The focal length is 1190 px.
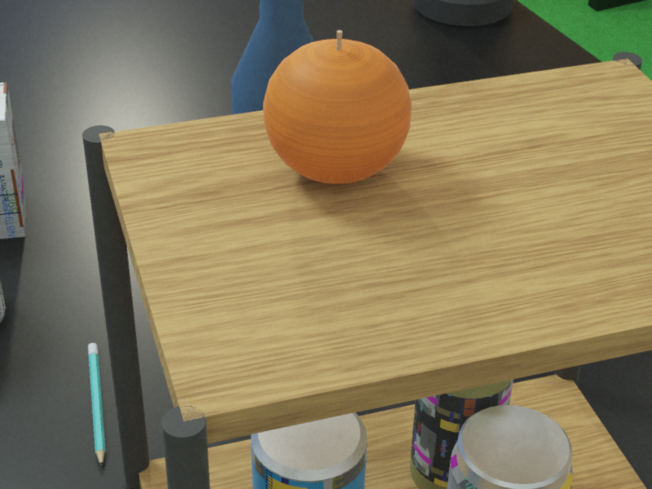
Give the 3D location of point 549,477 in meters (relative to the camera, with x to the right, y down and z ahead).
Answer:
(0.129, 0.134, 0.683)

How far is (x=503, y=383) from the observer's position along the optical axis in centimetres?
73.1

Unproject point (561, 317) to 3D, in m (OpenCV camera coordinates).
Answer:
(0.106, 0.033, 0.535)

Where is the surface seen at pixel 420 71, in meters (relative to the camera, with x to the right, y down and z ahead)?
(0.103, -0.188, 1.290)

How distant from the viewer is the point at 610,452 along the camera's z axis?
82.7 cm

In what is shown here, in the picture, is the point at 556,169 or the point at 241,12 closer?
the point at 556,169

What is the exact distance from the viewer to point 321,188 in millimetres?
613

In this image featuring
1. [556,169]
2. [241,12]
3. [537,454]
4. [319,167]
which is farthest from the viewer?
[241,12]

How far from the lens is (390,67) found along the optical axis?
1.937 feet

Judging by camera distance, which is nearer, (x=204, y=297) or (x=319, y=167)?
(x=204, y=297)

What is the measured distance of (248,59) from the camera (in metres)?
0.865

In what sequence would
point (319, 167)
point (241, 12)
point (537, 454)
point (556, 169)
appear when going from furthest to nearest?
point (241, 12), point (537, 454), point (556, 169), point (319, 167)

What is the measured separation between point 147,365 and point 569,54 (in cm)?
65.9

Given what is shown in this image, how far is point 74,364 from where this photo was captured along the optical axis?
0.911 meters

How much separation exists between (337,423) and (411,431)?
0.175 metres

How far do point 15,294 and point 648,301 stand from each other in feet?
1.937

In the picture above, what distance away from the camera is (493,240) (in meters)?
0.580

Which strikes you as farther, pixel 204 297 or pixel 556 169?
pixel 556 169

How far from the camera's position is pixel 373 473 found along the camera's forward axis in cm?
80.7

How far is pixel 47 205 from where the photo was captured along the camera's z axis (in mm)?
1077

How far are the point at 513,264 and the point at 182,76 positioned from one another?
30.34 inches

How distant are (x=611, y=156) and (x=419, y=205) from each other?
0.388ft
